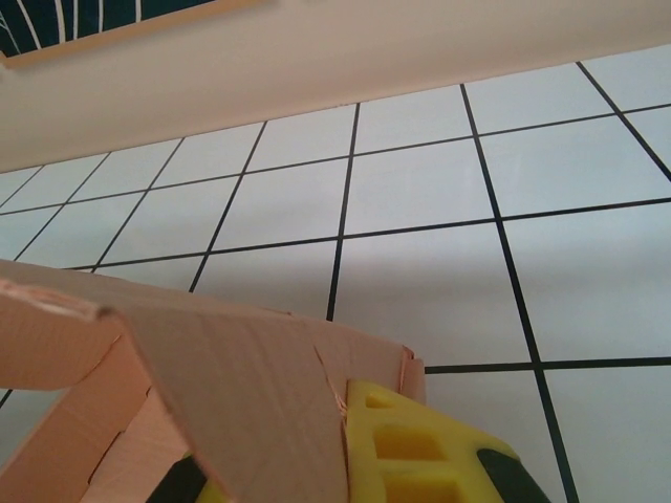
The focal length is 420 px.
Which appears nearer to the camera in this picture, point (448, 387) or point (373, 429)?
point (373, 429)

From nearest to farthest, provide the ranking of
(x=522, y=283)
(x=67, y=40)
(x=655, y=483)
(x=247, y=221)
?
(x=655, y=483), (x=522, y=283), (x=247, y=221), (x=67, y=40)

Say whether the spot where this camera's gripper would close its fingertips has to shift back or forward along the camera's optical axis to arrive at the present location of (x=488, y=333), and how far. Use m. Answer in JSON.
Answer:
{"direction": "forward", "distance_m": 0.107}

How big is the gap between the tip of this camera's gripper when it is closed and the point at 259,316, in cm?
4.0

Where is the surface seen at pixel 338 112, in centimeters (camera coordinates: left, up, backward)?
(-0.3, 14.2, -41.0)

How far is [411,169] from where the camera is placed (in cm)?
31.2

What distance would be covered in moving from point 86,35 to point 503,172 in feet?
1.46

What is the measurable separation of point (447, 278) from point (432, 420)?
165mm

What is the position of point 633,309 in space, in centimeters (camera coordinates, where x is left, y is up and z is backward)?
(-13.9, -2.5, -19.0)

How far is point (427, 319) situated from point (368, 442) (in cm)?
15.4

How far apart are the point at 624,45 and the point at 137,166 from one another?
1.593 feet

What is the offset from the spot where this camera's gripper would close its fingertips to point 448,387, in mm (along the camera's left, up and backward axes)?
(-49, -25, -93)

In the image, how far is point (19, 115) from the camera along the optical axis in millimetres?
514

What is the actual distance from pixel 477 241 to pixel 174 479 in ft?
0.72

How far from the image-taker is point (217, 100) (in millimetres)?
467

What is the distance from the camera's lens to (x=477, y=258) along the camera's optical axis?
23.5cm

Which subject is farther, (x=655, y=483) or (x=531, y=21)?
(x=531, y=21)

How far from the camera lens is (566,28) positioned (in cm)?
37.5

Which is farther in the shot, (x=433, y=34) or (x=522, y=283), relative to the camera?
(x=433, y=34)

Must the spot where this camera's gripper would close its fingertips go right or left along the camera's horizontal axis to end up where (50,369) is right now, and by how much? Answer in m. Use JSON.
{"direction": "left", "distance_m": 0.117}

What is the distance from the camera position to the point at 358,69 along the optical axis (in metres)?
0.42

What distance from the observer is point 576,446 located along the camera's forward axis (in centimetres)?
15.7

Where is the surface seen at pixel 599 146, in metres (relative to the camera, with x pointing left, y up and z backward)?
(-0.179, 0.074, -0.278)

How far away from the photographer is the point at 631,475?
0.15 metres

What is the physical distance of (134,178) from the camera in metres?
0.42

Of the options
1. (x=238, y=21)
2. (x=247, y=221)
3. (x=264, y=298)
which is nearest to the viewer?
(x=264, y=298)

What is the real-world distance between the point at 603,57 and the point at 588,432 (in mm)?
343
